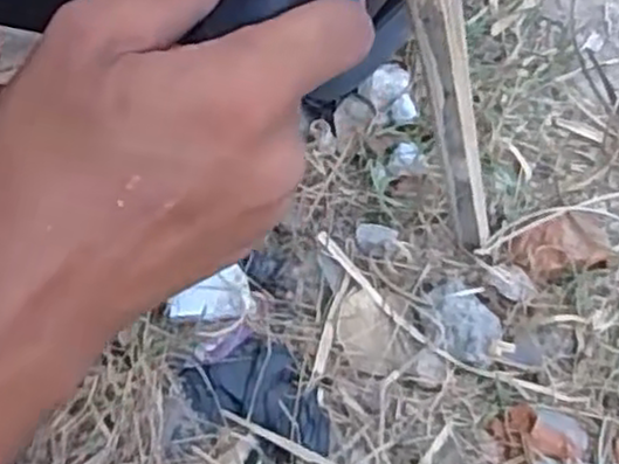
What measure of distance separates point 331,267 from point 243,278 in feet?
0.183

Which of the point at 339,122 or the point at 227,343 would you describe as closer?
the point at 227,343

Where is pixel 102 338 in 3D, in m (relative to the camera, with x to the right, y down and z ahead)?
(-0.058, 0.029, 0.240)

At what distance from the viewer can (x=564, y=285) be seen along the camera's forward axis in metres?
0.541

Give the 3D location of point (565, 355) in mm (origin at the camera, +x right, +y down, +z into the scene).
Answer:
(157, 73, 526)

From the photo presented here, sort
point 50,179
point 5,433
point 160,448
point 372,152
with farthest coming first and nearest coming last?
point 372,152 > point 160,448 > point 5,433 > point 50,179

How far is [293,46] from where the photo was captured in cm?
21.7

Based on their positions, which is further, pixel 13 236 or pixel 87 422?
pixel 87 422

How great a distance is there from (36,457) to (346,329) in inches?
7.39

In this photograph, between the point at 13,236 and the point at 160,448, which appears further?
the point at 160,448

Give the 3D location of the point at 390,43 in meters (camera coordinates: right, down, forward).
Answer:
(0.058, -0.135, 0.585)

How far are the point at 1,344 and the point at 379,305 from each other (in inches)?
13.28

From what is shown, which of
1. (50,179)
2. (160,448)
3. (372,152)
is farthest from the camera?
(372,152)

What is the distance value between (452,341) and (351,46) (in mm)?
328

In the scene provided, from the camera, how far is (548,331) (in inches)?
20.64

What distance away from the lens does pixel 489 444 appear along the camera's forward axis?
49.8cm

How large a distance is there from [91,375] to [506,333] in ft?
0.816

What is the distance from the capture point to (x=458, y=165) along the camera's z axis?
438mm

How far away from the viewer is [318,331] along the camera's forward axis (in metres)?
0.525

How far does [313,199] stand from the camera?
56.2 centimetres

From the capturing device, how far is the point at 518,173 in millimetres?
574

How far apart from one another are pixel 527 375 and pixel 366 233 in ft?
0.425

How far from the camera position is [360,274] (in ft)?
1.761
